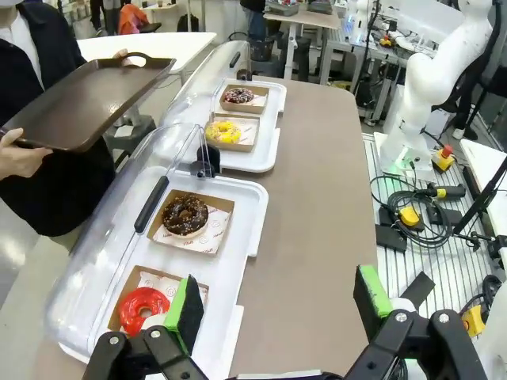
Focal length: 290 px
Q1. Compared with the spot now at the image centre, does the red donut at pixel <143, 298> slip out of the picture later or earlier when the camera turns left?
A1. later

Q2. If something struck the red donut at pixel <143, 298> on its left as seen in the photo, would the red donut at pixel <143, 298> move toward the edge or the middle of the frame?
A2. the middle

